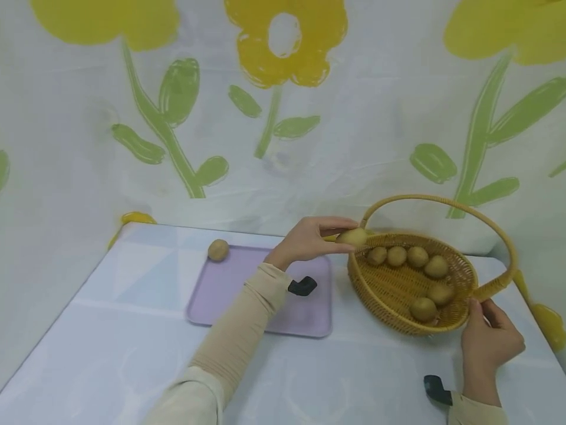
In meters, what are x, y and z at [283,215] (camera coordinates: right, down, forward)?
(0.001, 0.008, 0.700)

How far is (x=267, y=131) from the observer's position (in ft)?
1.790

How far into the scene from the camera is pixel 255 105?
50.7 cm

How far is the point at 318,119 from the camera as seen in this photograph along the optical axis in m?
0.510

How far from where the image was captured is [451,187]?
0.583 meters

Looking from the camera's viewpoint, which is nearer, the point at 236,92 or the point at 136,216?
the point at 236,92

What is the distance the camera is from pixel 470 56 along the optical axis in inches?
16.69

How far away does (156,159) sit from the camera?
60.9cm

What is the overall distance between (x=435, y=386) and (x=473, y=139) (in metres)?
0.485

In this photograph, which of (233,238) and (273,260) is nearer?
(273,260)

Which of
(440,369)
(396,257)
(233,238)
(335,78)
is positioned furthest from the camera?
(233,238)

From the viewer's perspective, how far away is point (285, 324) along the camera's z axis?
55.9cm

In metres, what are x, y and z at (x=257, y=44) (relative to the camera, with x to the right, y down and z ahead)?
(-0.041, -0.299, 0.442)

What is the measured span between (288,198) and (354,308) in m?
0.309

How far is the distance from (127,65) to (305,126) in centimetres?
32.7

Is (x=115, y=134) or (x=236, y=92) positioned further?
(x=115, y=134)

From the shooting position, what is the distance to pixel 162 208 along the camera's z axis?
0.718 m

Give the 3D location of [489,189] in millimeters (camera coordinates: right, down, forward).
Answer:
(432, -54, 582)

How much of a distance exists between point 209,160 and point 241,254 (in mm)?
262

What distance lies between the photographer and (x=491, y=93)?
457 millimetres

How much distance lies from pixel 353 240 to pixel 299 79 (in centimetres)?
32.0

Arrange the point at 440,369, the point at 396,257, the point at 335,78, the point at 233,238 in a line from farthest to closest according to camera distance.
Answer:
the point at 233,238, the point at 396,257, the point at 440,369, the point at 335,78

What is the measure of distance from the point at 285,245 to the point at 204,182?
29.0 centimetres
